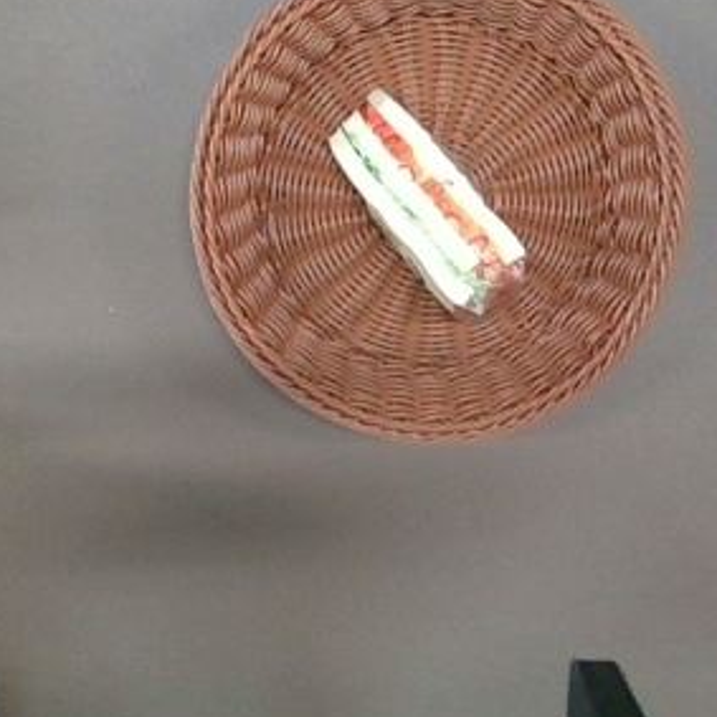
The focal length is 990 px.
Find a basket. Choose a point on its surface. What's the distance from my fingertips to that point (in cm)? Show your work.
Where the fingertips would meet: pixel (286, 675), depth ≈ 16.3 cm
Basket: pixel (277, 247), depth ≈ 62.7 cm
Ahead = object depth - fingertip depth = 62.7 - 16.3 = 46.4 cm
Right of the fingertips ≈ -4.0 cm
Down from the fingertips ≈ -12.5 cm
Total distance = √(ahead² + right² + down²) = √(46.4² + (-4.0)² + (-12.5)²) = 48.2 cm
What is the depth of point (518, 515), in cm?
68.2
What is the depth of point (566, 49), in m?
0.583
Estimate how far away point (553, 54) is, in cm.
59.2
